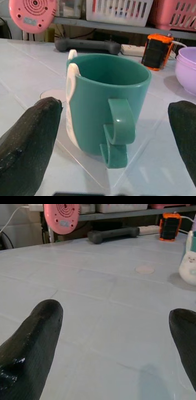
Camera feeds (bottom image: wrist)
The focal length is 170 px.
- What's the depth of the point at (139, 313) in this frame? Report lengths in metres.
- 0.27 metres.
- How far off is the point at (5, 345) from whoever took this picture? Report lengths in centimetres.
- 6 centimetres.
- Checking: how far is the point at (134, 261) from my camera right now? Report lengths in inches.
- 18 inches.
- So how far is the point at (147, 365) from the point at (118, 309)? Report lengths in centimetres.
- 11 centimetres.
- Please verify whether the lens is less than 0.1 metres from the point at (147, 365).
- No.
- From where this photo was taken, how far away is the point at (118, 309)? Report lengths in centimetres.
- 28 centimetres.
